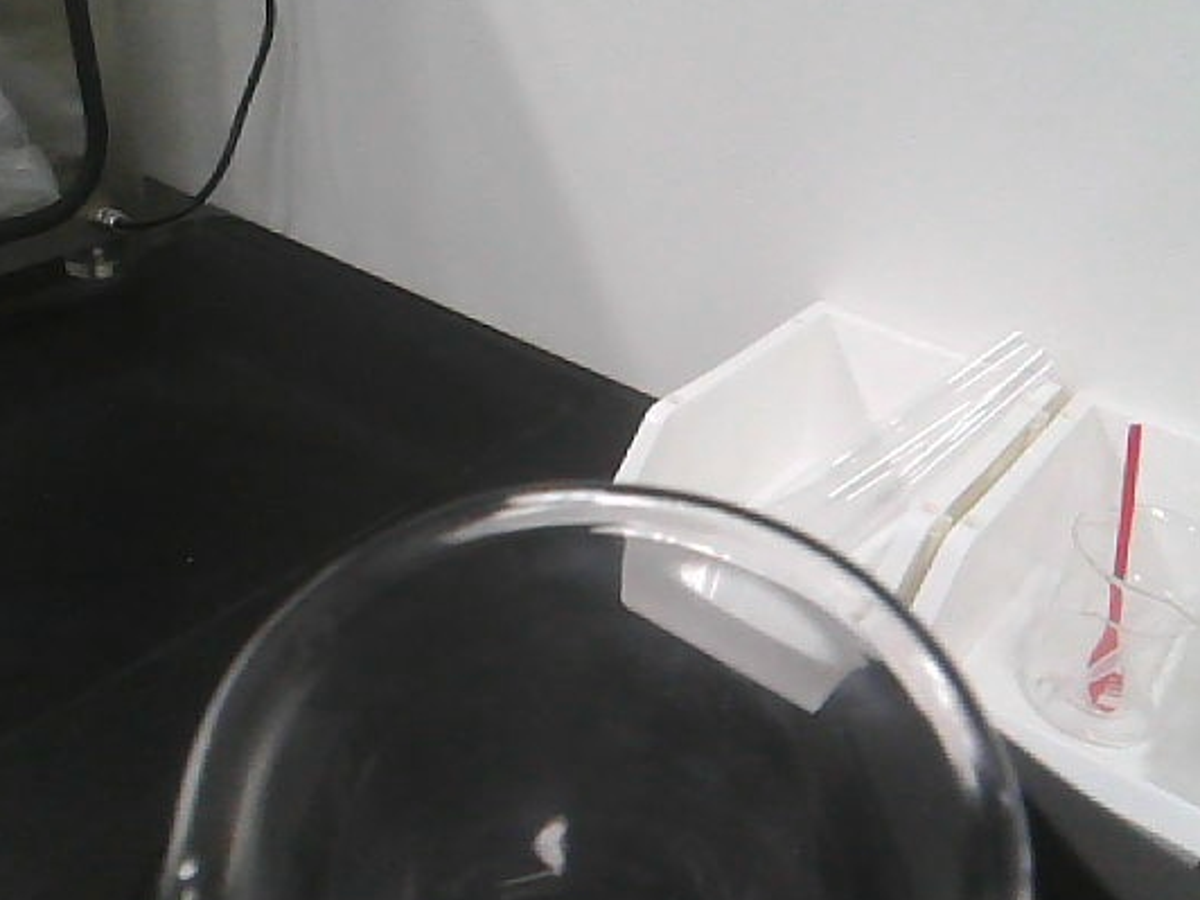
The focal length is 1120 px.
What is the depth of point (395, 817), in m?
0.109
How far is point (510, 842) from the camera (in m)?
0.115
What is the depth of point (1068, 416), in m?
0.645
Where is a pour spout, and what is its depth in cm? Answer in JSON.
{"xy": [592, 871], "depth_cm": 11.6}
